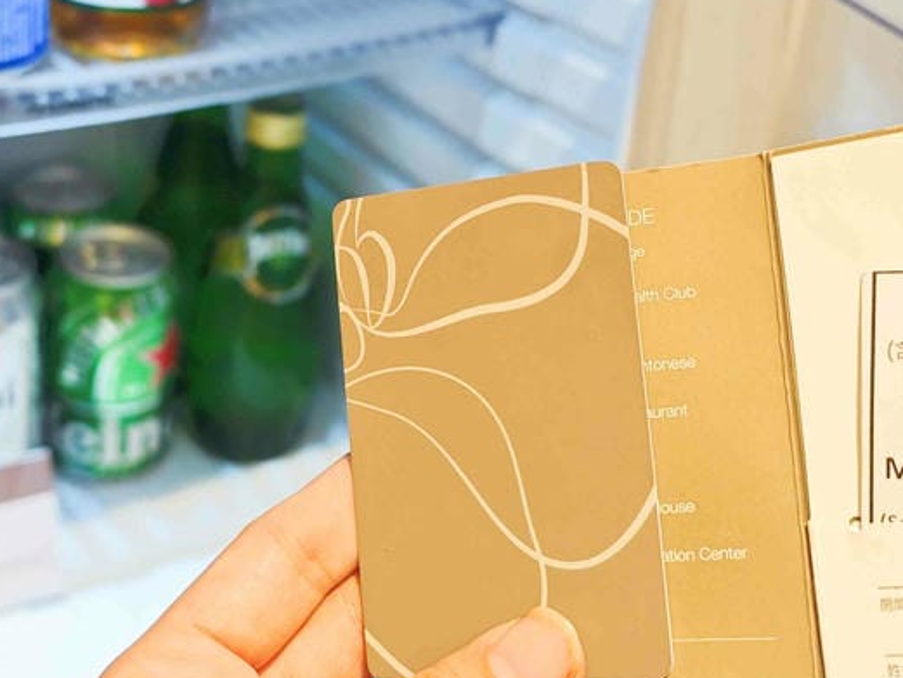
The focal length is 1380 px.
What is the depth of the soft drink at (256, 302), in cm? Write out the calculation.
Edges: (256, 101), (256, 462)
Physical span: about 19.2 cm
Span in the image = 462 - 101 = 361 px
Distance = focal length * physical span / span in the image = 1380 * 19.2 / 361 = 73.4 cm
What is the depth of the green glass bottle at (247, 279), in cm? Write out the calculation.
Edges: (258, 101), (258, 462)
Physical span: about 19.2 cm
Span in the image = 462 - 101 = 361 px
Distance = focal length * physical span / span in the image = 1380 * 19.2 / 361 = 73.4 cm
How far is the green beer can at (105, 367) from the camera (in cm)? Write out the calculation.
Edges: (113, 221), (113, 481)
Physical span: about 13.6 cm
Span in the image = 481 - 221 = 260 px
Distance = focal length * physical span / span in the image = 1380 * 13.6 / 260 = 72.2 cm
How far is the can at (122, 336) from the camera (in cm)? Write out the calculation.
Edges: (113, 221), (113, 481)
Physical span: about 13.6 cm
Span in the image = 481 - 221 = 260 px
Distance = focal length * physical span / span in the image = 1380 * 13.6 / 260 = 72.2 cm
